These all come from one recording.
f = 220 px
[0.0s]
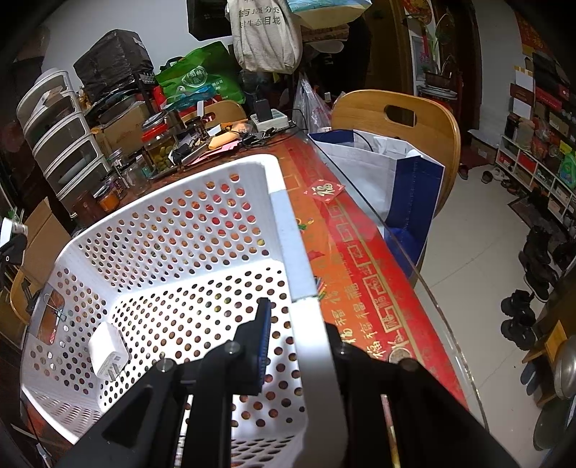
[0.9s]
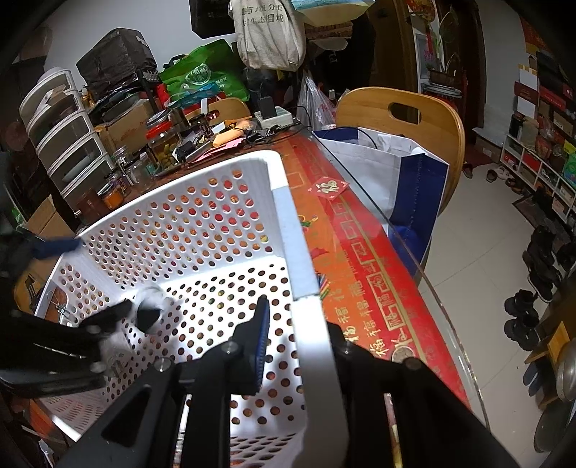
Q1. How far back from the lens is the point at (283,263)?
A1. Approx. 237 mm

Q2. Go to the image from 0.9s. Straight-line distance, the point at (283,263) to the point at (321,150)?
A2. Approx. 310 mm

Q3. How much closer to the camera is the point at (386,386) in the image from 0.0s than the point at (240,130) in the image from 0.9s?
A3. 485 mm

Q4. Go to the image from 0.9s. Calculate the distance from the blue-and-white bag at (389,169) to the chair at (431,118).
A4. Approx. 169 mm

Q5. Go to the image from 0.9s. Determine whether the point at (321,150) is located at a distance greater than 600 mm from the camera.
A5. No

